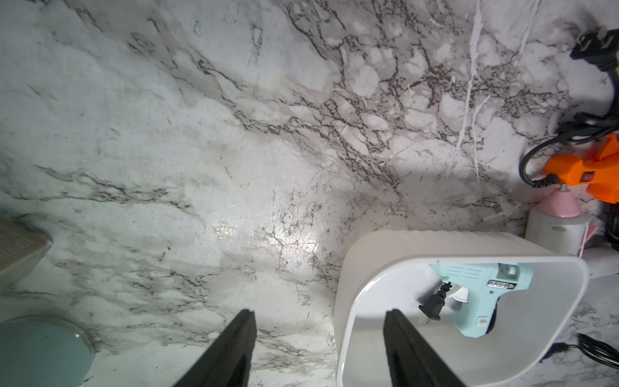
Point (203,306) appears at a camera distance of 217 millimetres.
The distance separating point (215,344) and point (466,235) is roughly 229 millimetres.
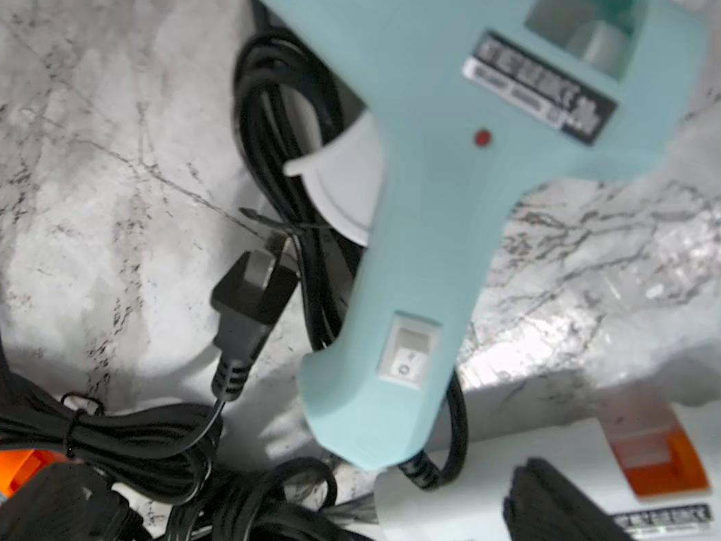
Point (459,195) appears at a camera distance of 95 millimetres.
The distance separating point (240,163) and point (306,342) is roughly 59 millimetres.
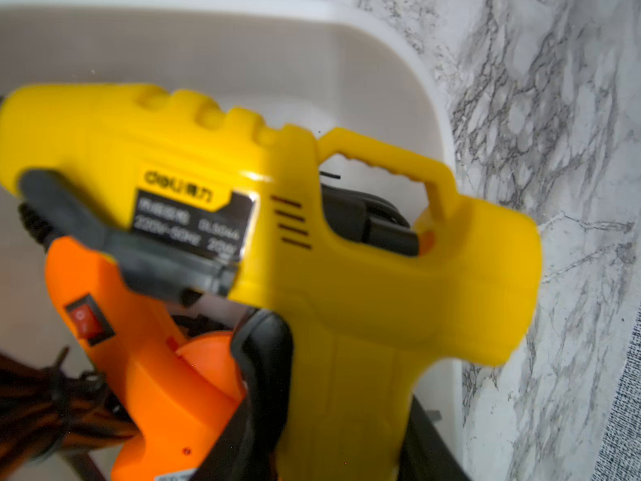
Point (533,29) appears at a camera distance of 209 millimetres.
The distance separating point (565,409) and point (503,68) is roughly 366 millimetres.
